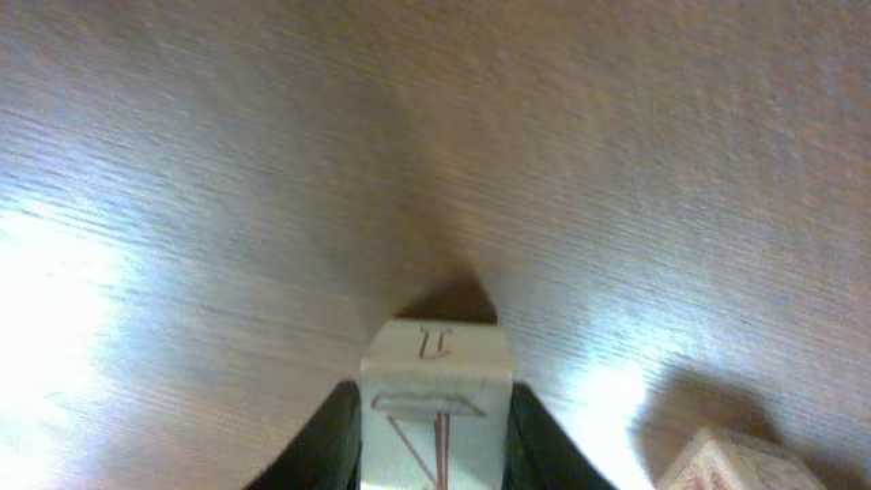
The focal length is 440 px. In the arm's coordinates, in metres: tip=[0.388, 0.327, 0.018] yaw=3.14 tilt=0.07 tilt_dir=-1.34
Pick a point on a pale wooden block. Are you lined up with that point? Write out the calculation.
Pale wooden block: pixel (436, 357)
Where the gripper would land: (430, 405)
Gap right in the picture ~ 0.001 m
Gap up in the picture ~ 0.014 m
Picture right, in the arm's axes = (cos(yaw), sin(yaw)) = (cos(3.14), sin(3.14)) = (-1.000, 0.002)
Picture up, in the arm's axes = (-sin(yaw), cos(yaw)) = (-0.002, -1.000)
Move = gap right * picture right + gap up * picture up = 0.001 * (-1.000, 0.002) + 0.014 * (-0.002, -1.000) = (-0.001, -0.014) m
Goal = tip + move = (0.388, 0.327) + (-0.001, -0.014) = (0.387, 0.313) m
Length of the move = sqrt((-0.001)**2 + (-0.014)**2) = 0.014 m
Lined up (within 0.02 m)? 0.014 < 0.02, so yes
